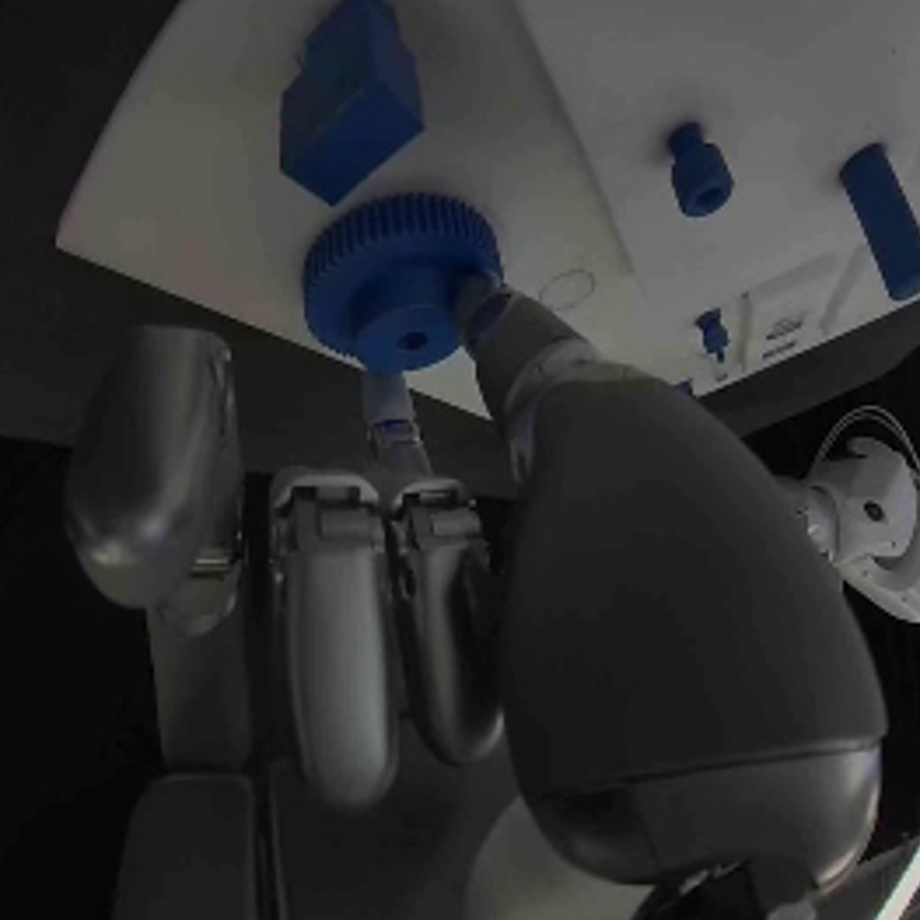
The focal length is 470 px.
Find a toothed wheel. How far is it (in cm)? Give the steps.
Location: (383, 278)
Opposite edges: (302, 283), (460, 283)
Span in pixels = 460 − 302 = 158 px
True span ≈ 4.3 cm
Depth = focal length × true span / span in pixels = 470 × 4.3 / 158 = 12.8 cm
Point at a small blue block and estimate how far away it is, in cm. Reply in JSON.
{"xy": [355, 96], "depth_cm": 5.9}
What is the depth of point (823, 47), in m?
0.08
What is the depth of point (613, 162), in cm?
10.2
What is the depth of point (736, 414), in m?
0.51
